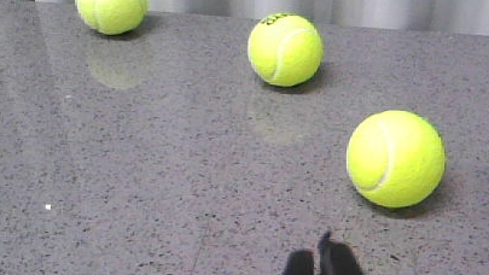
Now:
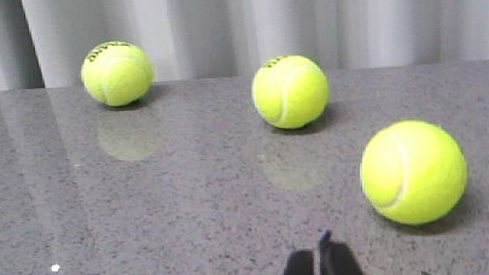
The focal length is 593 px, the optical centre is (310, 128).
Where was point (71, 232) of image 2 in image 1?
[64, 170]
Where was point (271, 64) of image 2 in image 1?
[269, 21]
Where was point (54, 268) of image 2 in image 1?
[48, 206]
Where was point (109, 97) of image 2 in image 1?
[102, 25]
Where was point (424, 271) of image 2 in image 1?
[393, 255]
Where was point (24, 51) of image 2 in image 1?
out of view
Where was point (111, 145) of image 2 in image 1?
[103, 78]
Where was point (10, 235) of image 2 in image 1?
[3, 166]
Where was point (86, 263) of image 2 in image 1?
[78, 205]
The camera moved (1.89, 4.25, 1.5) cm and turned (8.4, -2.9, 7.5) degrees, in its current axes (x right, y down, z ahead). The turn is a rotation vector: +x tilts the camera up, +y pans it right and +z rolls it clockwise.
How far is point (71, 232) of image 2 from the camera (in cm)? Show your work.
In image 1: (64, 170)
Lens distortion: small
Without the rotation = (64, 170) rotated by (-8.4, 2.9, -7.5) degrees = (106, 287)
Parallax in y = 287 - 232 = 55 px
Pixels from centre = 287 - 128 = 159 px
Depth = (focal length * move down - pixels from centre * move ahead) / parallax = (593 * 4.25 - 159 * 1.5) / 55 = (2520.25 - 238.5) / 55 = 2281.75 / 55 = 41.5 cm
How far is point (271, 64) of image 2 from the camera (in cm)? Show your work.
In image 1: (269, 21)
Lens distortion: small
Without the rotation = (269, 21) rotated by (-8.4, 2.9, -7.5) degrees = (292, 113)
Parallax in y = 113 - 64 = 49 px
Pixels from centre = 113 - 128 = -15 px
Depth = (focal length * move down - pixels from centre * move ahead) / parallax = (593 * 4.25 - (-15) * 1.5) / 49 = (2520.25 - (-22.5)) / 49 = 2542.75 / 49 = 51.9 cm
